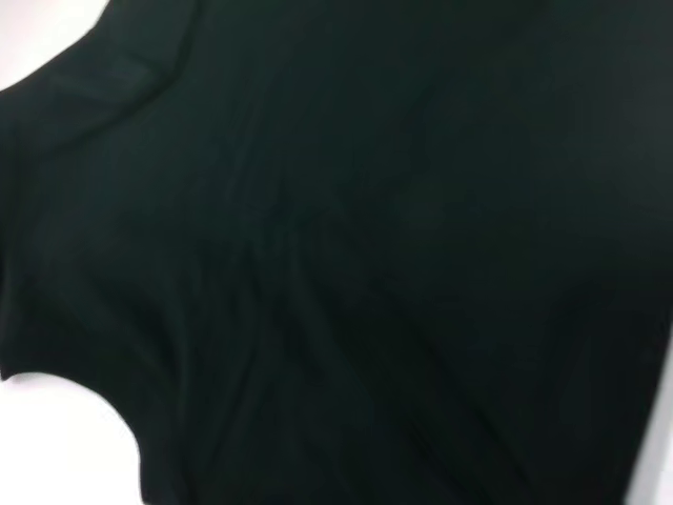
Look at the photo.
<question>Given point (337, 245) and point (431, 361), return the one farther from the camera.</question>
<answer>point (337, 245)</answer>
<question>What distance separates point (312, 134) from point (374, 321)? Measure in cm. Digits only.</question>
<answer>11.8</answer>
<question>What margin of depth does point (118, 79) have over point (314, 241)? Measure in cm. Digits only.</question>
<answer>15.4</answer>
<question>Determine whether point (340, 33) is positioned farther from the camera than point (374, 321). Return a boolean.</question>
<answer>true</answer>
